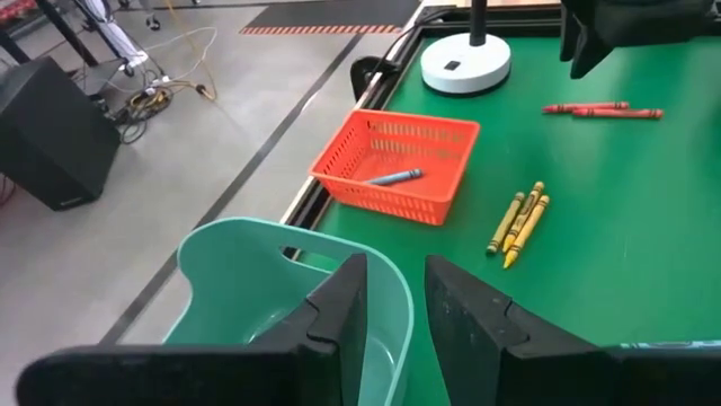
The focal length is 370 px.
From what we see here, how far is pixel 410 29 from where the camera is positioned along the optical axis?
0.62 m

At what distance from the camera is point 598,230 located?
33.1 cm

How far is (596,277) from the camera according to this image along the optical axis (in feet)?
1.00

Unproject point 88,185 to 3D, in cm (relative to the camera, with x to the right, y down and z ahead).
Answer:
(-148.2, -11.2, 194.3)

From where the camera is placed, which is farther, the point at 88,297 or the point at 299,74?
the point at 299,74

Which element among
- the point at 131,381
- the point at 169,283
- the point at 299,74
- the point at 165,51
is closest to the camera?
the point at 131,381

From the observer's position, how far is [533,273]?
0.32 meters

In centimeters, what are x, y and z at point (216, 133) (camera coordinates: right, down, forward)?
(-86.7, -42.9, 214.6)

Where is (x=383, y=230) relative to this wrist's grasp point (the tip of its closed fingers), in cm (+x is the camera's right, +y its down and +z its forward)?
(1.1, 0.6, 27.4)

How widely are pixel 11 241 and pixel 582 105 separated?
8.549ft

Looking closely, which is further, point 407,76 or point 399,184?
point 407,76

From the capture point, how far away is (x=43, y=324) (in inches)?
59.45

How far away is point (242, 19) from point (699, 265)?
3.64 metres

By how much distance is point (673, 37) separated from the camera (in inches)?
10.31

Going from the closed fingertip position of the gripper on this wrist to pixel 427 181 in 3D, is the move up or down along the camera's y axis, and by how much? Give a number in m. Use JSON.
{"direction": "up", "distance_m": 0.047}

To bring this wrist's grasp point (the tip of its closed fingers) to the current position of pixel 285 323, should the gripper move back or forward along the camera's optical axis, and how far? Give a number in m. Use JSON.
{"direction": "back", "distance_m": 0.045}

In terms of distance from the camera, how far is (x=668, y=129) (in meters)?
0.39

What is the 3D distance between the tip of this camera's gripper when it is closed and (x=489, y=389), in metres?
0.05

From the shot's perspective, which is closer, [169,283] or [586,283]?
[586,283]

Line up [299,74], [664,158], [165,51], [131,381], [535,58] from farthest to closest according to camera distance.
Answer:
[165,51] > [299,74] > [535,58] > [664,158] > [131,381]

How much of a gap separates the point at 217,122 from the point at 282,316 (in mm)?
2147

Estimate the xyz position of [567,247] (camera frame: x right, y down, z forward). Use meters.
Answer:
(0.184, 0.037, 0.328)

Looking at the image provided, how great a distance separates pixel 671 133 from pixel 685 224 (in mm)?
123

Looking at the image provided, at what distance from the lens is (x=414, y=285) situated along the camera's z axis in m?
0.34

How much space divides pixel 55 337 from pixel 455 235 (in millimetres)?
1785

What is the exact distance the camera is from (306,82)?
2.28 m

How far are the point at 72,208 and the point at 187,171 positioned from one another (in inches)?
26.57
